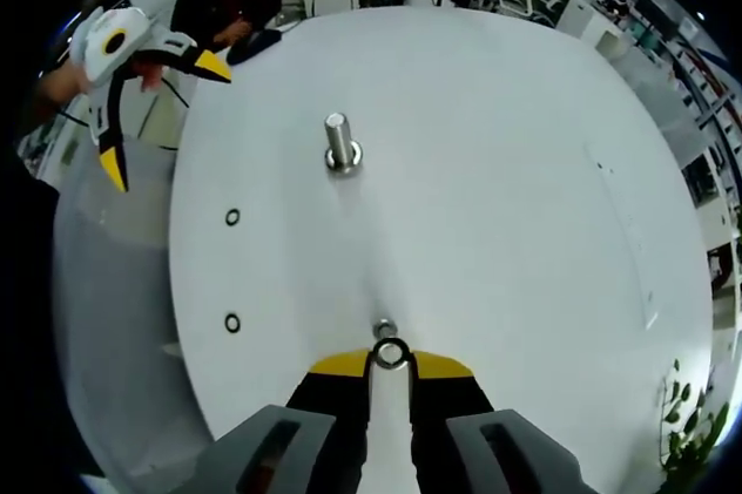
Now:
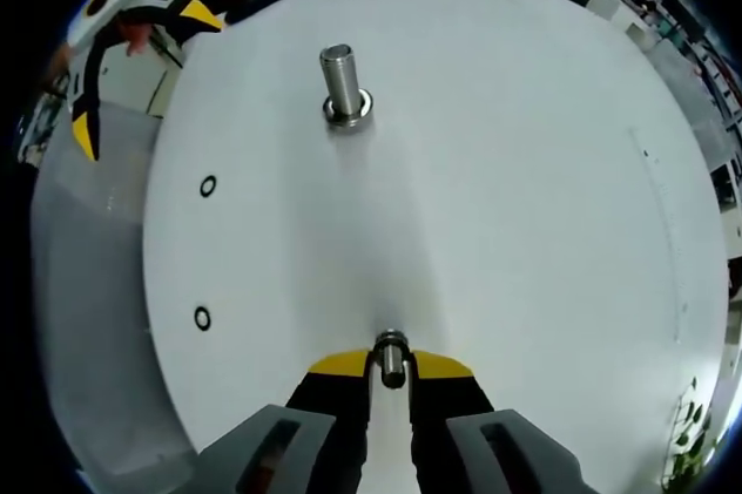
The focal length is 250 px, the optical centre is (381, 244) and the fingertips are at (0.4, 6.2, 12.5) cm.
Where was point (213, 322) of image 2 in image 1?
[242, 325]
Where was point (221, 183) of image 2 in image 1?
[243, 215]
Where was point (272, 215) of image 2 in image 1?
[288, 241]
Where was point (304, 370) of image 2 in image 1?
[305, 370]
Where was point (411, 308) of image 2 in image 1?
[405, 312]
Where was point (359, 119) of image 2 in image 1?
[353, 166]
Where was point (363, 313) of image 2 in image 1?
[363, 315]
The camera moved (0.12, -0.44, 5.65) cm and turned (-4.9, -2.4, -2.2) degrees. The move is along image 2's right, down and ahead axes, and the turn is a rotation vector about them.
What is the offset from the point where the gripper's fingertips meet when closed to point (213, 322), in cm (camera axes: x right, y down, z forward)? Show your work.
Match in image 1: (242, 325)
Lens distortion: too large to triangulate
Estimated depth ≈ 14.5 cm
Right of the camera ≈ -12.2 cm
Down from the camera ≈ 5.6 cm
Offset = (right, down, depth) - fingertips = (-12.2, 5.6, 14.5) - (0.4, 6.2, 12.5) = (-12.6, -0.6, 2.0) cm
Would closing now pinch that exact spot? no
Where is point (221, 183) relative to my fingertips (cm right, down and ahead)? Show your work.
Match in image 1: (243, 215)
Lens distortion: too large to triangulate
Estimated depth ≈ 16.4 cm
Right of the camera ≈ -12.7 cm
Down from the camera ≈ -4.8 cm
Offset = (right, down, depth) - fingertips = (-12.7, -4.8, 16.4) - (0.4, 6.2, 12.5) = (-13.1, -11.0, 3.9) cm
Would closing now pinch that exact spot? no
